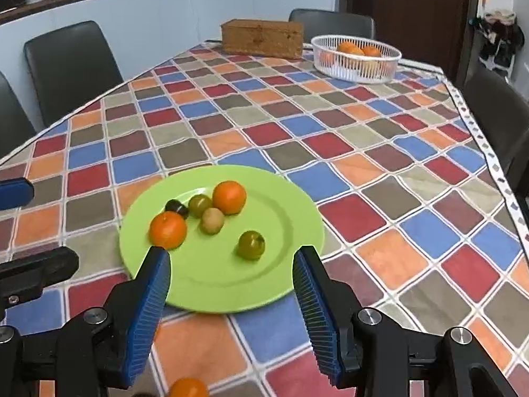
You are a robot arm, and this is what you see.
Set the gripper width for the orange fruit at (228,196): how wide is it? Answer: Approximately 1.5 inches
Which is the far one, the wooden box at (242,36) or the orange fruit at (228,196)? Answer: The wooden box
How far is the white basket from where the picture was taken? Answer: Approximately 31.7 inches
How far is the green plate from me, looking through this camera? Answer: Approximately 11.9 inches
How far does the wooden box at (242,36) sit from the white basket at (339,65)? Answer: Approximately 12.9 inches
